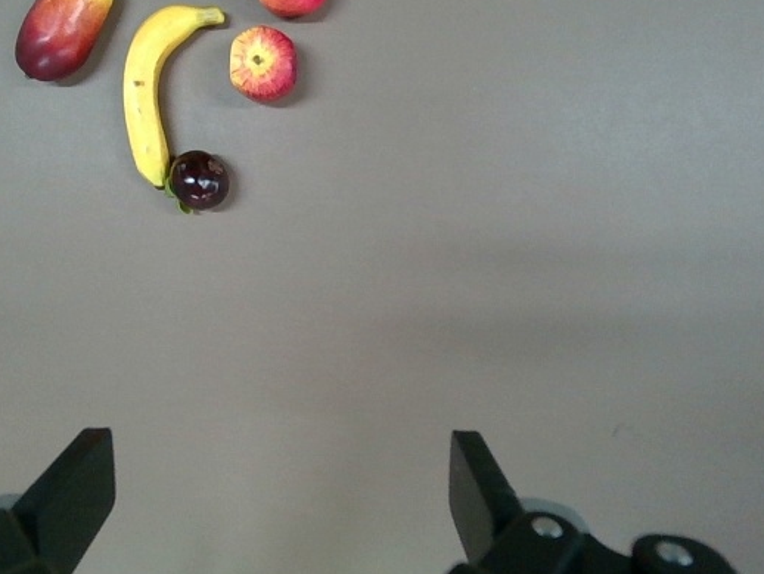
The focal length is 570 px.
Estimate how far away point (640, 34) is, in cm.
58.1
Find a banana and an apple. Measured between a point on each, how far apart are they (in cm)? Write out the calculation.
Banana: pixel (162, 31), depth: about 56.3 cm
Apple: pixel (261, 52), depth: about 53.5 cm
Gap across the image: about 10.5 cm
Depth gap = 56.3 - 53.5 = 2.8 cm
Distance = sqrt(gap across the image^2 + depth gap^2) = sqrt(10.5^2 + 2.8^2) = 10.9 cm
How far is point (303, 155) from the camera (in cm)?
60.9
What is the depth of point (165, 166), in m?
0.59
